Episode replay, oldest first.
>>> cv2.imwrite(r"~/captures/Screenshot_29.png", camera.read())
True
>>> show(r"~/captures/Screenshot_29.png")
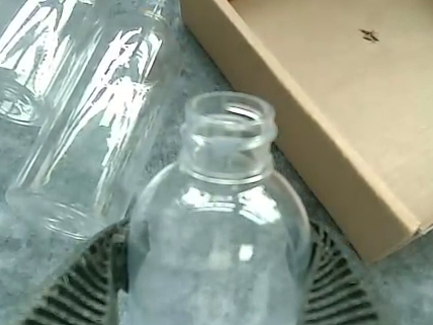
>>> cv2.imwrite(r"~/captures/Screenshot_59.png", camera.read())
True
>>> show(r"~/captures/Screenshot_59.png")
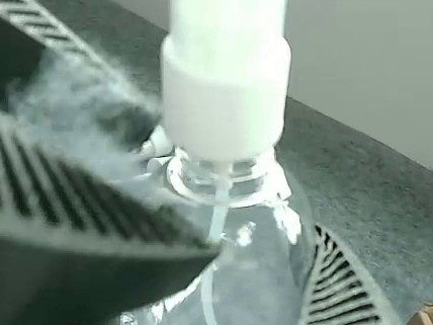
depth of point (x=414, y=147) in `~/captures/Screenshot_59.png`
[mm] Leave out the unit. 447
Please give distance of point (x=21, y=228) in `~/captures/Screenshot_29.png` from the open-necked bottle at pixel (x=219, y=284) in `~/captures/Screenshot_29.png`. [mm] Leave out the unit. 111
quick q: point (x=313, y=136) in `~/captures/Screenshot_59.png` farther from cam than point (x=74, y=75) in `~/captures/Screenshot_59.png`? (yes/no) yes
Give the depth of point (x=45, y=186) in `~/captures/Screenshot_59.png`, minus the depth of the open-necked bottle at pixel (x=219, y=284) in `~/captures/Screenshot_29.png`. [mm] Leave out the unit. -47
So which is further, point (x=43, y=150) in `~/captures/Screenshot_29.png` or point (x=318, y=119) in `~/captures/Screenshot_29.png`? point (x=43, y=150) in `~/captures/Screenshot_29.png`
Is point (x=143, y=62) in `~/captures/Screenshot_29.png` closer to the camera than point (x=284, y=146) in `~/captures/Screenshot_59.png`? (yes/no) yes
